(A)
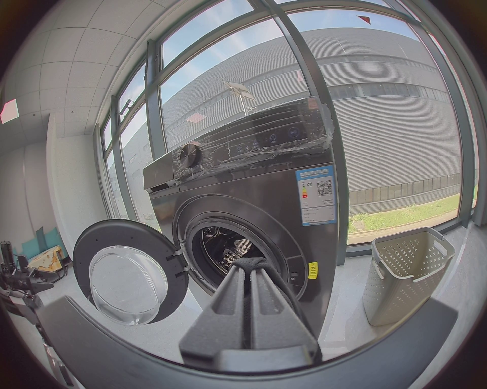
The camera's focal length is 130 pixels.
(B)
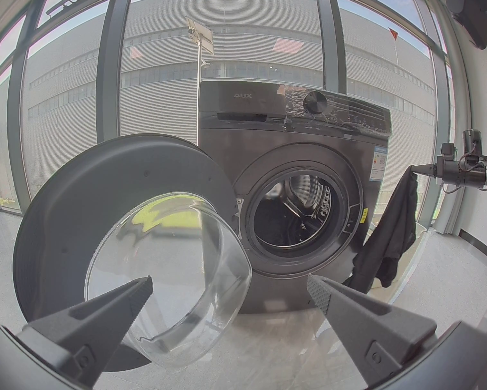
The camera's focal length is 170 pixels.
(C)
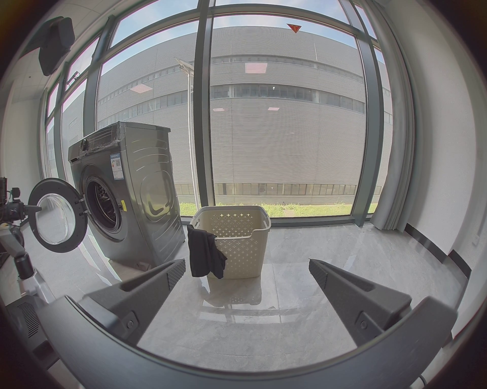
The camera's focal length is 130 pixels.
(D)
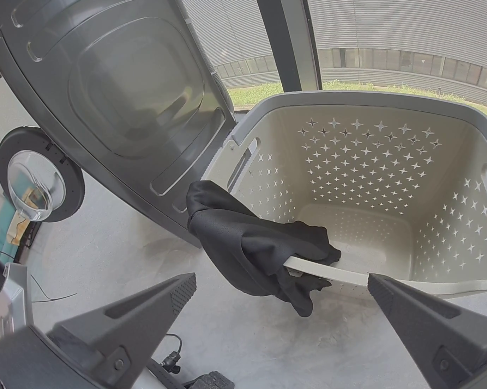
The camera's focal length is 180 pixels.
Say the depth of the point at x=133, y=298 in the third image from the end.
0.069 meters.
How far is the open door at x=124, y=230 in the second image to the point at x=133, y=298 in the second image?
0.141 meters.
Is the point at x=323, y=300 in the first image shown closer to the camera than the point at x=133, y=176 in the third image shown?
Yes.
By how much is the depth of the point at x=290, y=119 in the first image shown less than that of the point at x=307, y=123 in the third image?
0.688 meters.
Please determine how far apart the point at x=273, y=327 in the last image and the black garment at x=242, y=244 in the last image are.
0.373 meters.
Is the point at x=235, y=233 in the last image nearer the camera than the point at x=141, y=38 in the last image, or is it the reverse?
The point at x=235, y=233 in the last image.
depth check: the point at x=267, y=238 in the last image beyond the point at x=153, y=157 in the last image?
No.
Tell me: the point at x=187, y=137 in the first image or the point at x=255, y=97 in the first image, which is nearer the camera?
The point at x=255, y=97 in the first image.
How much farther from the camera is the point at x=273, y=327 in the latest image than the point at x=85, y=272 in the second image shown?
0.271 meters.
